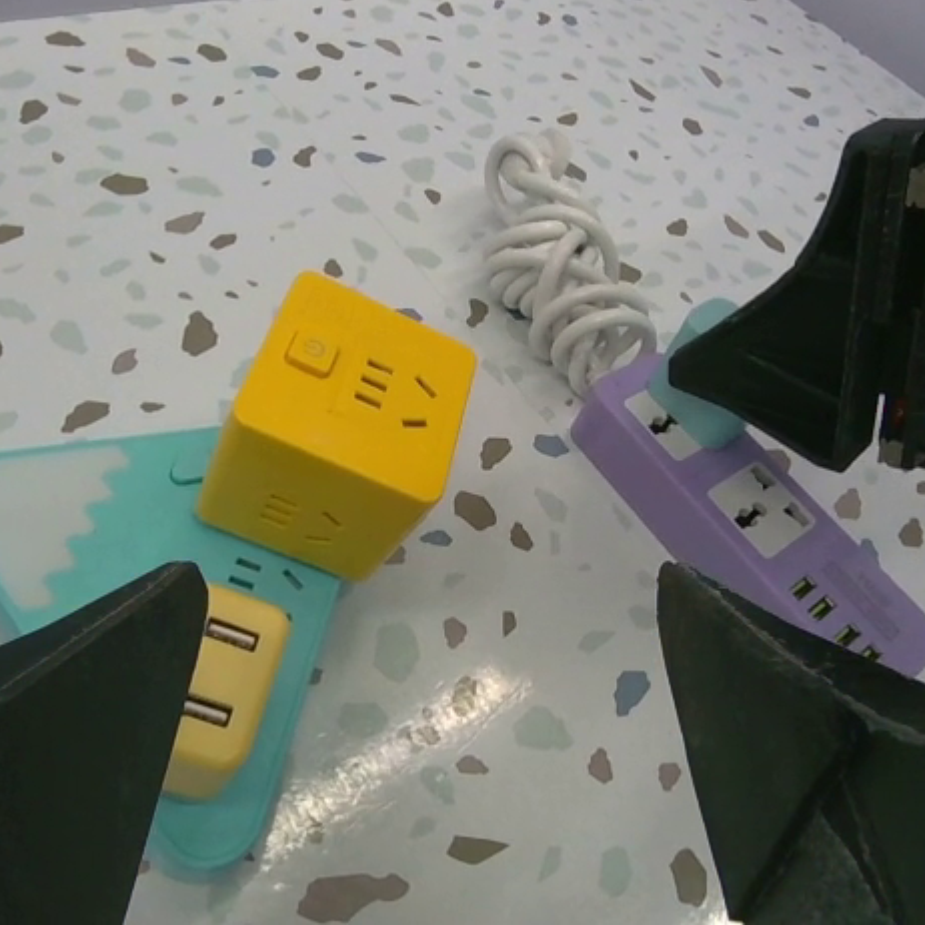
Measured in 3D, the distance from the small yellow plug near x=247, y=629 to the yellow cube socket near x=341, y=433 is 2 inches.
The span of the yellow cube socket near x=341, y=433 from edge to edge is 2 inches.
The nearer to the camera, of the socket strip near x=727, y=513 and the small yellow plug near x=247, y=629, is the small yellow plug.
